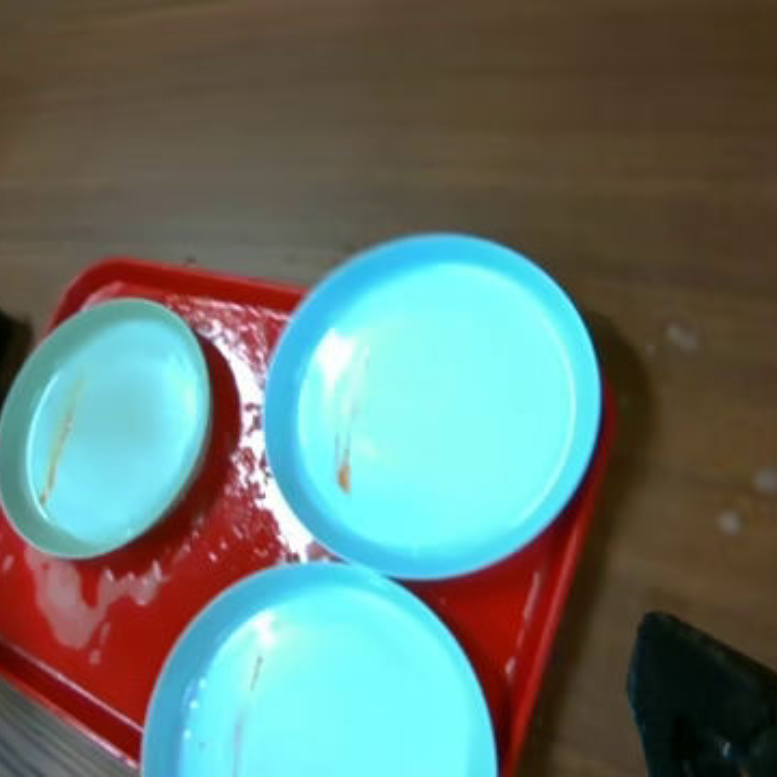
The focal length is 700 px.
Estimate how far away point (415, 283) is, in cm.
40.5
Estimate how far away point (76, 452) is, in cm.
50.0
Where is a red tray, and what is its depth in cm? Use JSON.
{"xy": [72, 624], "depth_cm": 45.6}
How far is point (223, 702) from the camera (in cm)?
38.5
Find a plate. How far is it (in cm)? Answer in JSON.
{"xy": [432, 413], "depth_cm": 39.0}
